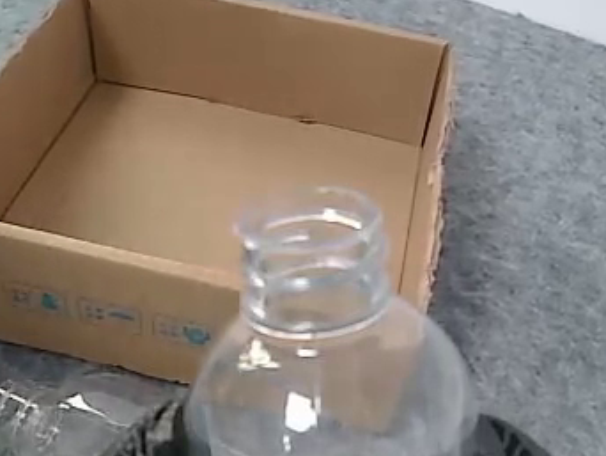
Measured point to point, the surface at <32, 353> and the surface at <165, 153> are 4 inches apart.
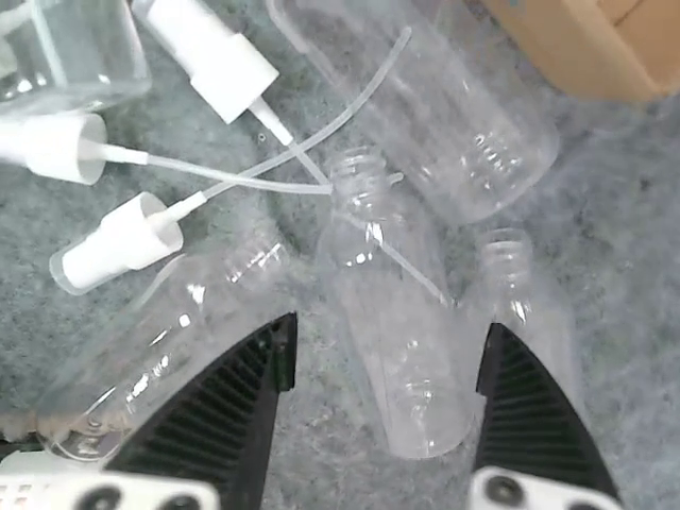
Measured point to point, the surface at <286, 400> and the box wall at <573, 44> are 7 inches apart.
